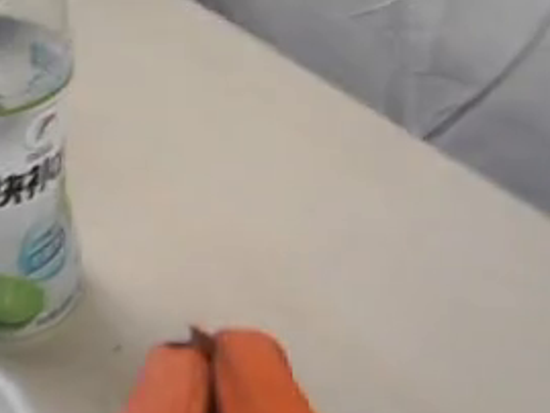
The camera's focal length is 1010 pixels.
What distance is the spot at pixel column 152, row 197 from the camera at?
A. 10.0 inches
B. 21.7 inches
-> B
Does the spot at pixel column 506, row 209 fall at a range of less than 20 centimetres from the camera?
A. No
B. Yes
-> A
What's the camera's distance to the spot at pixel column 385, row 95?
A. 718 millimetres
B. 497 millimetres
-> A
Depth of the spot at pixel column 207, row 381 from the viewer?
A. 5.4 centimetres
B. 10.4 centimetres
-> B
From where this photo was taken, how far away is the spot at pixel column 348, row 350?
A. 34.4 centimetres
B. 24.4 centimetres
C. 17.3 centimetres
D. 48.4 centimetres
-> D
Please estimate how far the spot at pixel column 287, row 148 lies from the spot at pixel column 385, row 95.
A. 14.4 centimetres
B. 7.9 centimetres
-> A
